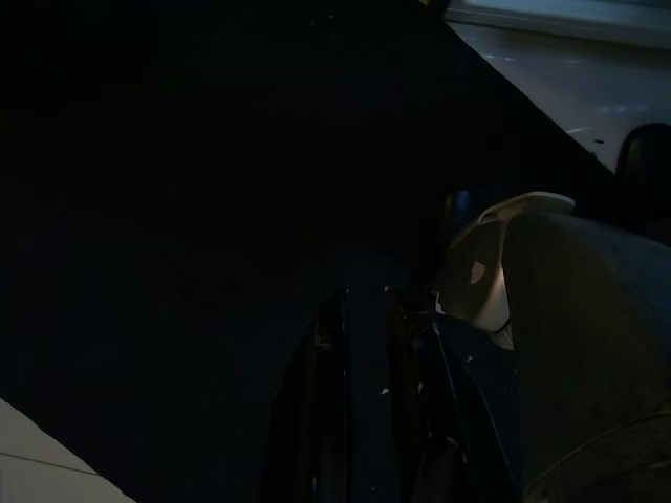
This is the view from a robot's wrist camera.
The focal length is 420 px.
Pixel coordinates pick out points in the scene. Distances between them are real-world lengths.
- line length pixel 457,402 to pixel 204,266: 55.7 cm
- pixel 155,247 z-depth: 58.4 cm
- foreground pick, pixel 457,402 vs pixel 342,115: Pixel 457,402
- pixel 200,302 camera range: 59.3 cm
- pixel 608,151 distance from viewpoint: 58.1 cm
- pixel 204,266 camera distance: 58.7 cm
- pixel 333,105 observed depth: 56.4 cm
